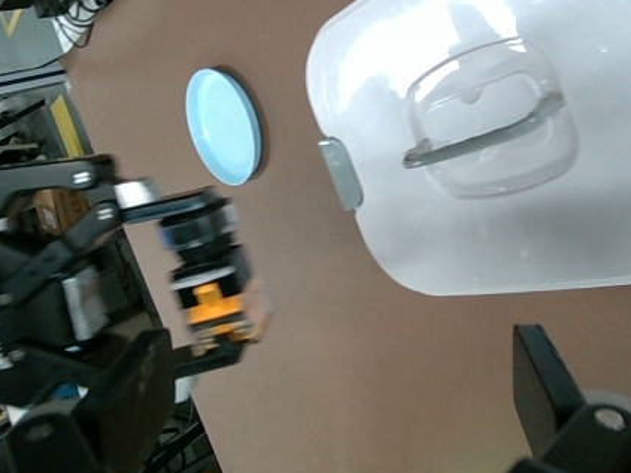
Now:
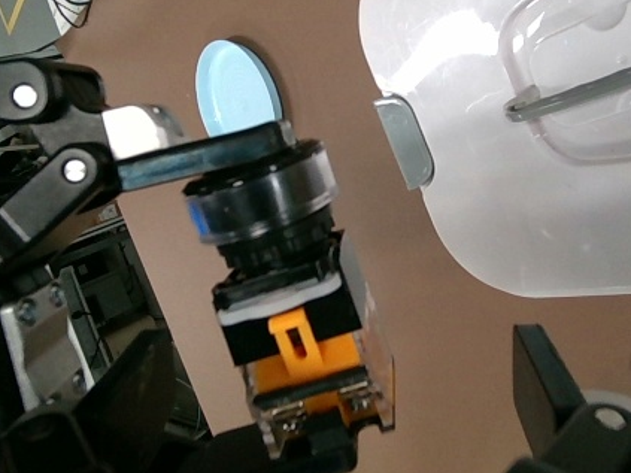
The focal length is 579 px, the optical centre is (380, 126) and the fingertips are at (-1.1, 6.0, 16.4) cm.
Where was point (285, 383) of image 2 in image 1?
[203, 319]
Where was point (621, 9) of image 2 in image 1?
[479, 90]
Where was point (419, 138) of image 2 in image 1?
[351, 171]
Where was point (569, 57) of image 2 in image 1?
[449, 120]
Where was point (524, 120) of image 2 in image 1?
[421, 164]
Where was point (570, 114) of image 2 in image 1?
[451, 161]
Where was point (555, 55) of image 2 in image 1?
[440, 118]
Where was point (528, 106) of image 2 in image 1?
[420, 156]
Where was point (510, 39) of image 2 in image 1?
[411, 103]
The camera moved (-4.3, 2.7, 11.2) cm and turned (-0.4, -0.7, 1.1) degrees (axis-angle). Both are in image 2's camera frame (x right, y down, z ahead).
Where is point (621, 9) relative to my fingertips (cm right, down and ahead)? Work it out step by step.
In image 1: (479, 90)
Lens distortion: small
Corrected for the turn = (479, 90) rotated by (0.4, 0.7, -1.1) degrees = (486, 84)
Disparity in x = 486 - 621 = -135 px
Pixels from centre = 486 - 380 = 106 px
Depth = (focal length * move right - pixels from centre * move ahead) / disparity = (579 * (-4.3) - 106 * 11.2) / (-135) = (-2489.7 - 1187.2) / (-135) = -3676.9 / (-135) = 27.2 cm
Right of the camera = (x - centre x) * depth / focal length = (621 - 380) * 27.2 / 579 = 11.3 cm
Down from the camera = (y - centre y) * depth / focal length = (9 - 126) * 27.2 / 579 = -5.5 cm
Offset = (right, down, depth) - fingertips = (11.3, -5.5, 27.2) - (-1.1, 6.0, 16.4) = (12.4, -11.5, 10.8) cm
If I closed now, would that point be between the fingertips? no
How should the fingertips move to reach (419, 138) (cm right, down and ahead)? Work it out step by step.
In image 1: (351, 171)
Lens distortion: small
Corrected for the turn = (351, 171) rotated by (0.4, 0.7, -1.1) degrees = (359, 167)
Disparity in x = 359 - 419 = -60 px
Pixels from centre = 359 - 380 = -21 px
Depth = (focal length * move right - pixels from centre * move ahead) / disparity = (579 * (-4.3) - (-21) * 11.2) / (-60) = (-2489.7 - (-235.2)) / (-60) = -2254.5 / (-60) = 37.6 cm
Right of the camera = (x - centre x) * depth / focal length = (419 - 380) * 37.6 / 579 = 2.5 cm
Down from the camera = (y - centre y) * depth / focal length = (138 - 126) * 37.6 / 579 = 0.8 cm
Offset = (right, down, depth) - fingertips = (2.5, 0.8, 37.6) - (-1.1, 6.0, 16.4) = (3.6, -5.2, 21.2) cm
If I closed now, would that point be between the fingertips? no
